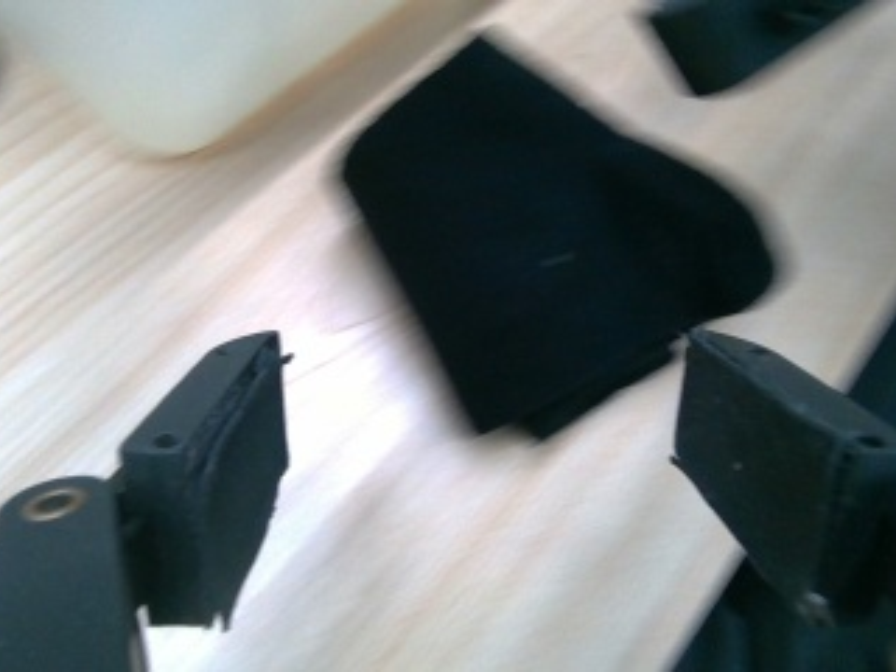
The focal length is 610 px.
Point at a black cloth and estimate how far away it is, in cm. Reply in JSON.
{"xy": [567, 245], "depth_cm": 18.3}
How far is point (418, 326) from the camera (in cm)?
18.1
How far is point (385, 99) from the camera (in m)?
0.21
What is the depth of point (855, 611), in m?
0.07
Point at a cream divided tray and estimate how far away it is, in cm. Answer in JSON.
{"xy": [180, 65], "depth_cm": 16.5}
